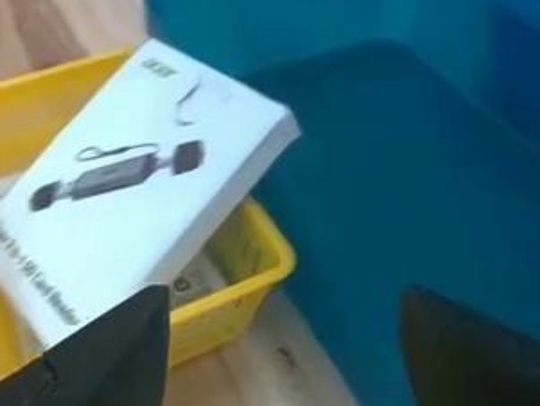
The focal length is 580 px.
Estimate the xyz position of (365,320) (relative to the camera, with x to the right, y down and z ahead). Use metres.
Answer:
(0.041, 0.051, 0.255)

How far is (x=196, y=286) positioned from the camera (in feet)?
0.790

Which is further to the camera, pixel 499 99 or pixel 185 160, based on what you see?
pixel 499 99

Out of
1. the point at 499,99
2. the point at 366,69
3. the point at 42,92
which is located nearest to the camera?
the point at 42,92

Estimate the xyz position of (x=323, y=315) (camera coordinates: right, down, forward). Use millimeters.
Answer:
(20, 43, 224)

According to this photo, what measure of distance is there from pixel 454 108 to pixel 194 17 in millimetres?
164

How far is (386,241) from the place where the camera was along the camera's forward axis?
28.6 centimetres

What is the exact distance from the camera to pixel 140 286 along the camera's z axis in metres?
0.197

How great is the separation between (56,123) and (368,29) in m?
0.218

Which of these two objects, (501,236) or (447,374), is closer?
(447,374)

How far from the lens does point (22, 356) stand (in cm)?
21.9

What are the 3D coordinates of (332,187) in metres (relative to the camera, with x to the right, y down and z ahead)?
(0.032, -0.008, 0.309)

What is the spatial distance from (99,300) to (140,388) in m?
0.121

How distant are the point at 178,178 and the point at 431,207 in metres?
0.147

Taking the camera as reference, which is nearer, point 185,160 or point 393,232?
point 185,160

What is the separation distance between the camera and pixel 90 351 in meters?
0.075

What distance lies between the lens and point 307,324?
25.0cm

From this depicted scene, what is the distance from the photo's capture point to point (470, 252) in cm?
28.4

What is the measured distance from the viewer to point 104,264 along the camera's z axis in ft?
0.670

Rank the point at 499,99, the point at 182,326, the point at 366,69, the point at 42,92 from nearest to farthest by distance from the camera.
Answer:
the point at 182,326 < the point at 42,92 < the point at 499,99 < the point at 366,69

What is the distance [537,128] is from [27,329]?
0.923 ft

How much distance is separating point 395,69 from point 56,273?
261mm

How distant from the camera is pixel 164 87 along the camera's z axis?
0.237 meters
